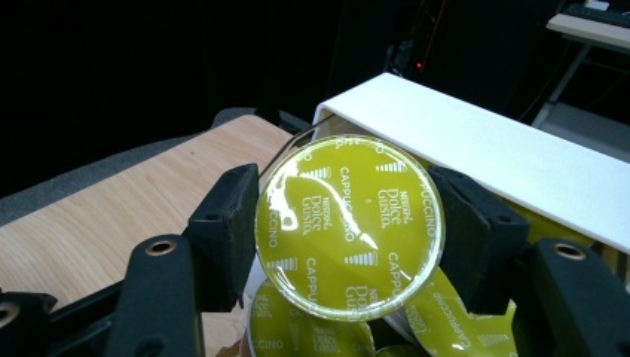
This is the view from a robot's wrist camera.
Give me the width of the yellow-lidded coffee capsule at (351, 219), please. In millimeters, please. 45 mm
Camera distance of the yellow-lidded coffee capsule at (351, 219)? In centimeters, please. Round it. 8 cm
